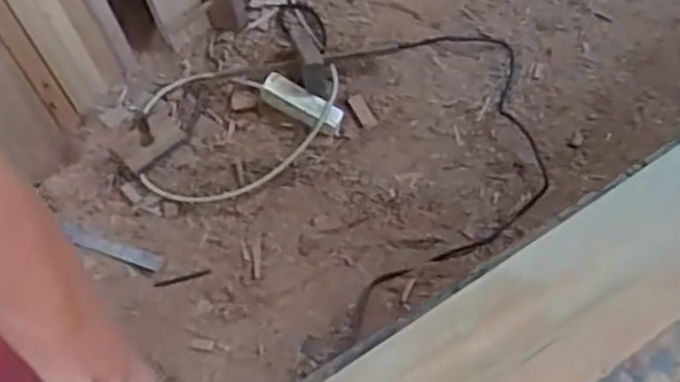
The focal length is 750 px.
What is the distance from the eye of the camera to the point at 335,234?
1362mm

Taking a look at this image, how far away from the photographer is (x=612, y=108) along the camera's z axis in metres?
1.46

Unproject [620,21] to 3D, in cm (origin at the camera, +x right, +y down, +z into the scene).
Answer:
(59.0, -35.7, 154.8)

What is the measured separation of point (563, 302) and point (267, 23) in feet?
3.37

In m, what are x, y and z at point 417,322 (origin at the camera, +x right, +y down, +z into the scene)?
(0.067, 0.113, 0.643)

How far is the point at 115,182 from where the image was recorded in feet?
4.54

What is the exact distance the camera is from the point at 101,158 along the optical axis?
1.39m

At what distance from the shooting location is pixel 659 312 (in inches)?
25.05

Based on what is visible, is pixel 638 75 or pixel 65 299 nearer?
pixel 65 299

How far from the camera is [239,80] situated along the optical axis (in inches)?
56.17

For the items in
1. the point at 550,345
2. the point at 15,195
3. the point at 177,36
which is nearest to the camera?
the point at 15,195

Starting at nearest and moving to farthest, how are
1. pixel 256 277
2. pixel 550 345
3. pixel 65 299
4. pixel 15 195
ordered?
pixel 15 195, pixel 65 299, pixel 550 345, pixel 256 277

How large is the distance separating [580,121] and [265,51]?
63.4 centimetres

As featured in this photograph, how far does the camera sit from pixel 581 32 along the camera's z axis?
1532mm

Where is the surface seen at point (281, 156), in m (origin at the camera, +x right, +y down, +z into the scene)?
(-0.108, -0.063, 1.387)

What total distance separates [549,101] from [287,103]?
20.43 inches

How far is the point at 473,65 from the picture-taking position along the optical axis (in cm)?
149.1

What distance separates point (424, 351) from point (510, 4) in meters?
1.10

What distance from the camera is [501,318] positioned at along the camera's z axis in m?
0.63

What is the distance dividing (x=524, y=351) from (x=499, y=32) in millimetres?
1024

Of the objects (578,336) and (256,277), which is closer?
(578,336)

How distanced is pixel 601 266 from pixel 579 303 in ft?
0.13

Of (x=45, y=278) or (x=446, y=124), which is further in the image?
(x=446, y=124)
